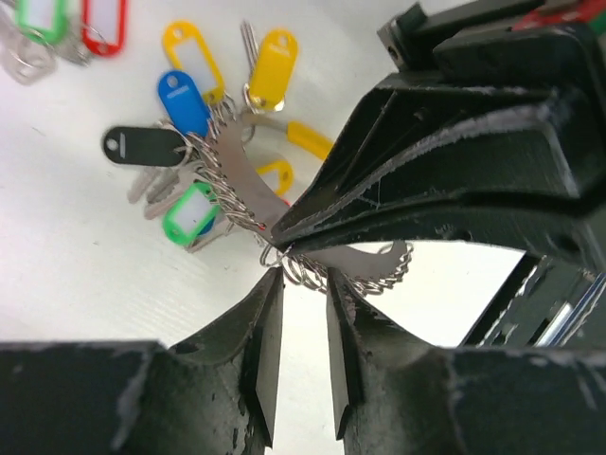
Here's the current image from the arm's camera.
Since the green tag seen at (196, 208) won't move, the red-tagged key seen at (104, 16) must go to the right in the image to meet it.
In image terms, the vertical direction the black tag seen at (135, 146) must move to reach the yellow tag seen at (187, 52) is up.
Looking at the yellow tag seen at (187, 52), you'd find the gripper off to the right in this shot.
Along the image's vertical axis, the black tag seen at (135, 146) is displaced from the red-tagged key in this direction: down.
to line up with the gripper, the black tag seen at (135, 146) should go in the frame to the right.
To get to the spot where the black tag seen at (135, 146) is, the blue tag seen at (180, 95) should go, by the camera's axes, 0.027 m to the left, 0.028 m down and 0.004 m forward.
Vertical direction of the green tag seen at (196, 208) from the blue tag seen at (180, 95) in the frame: down
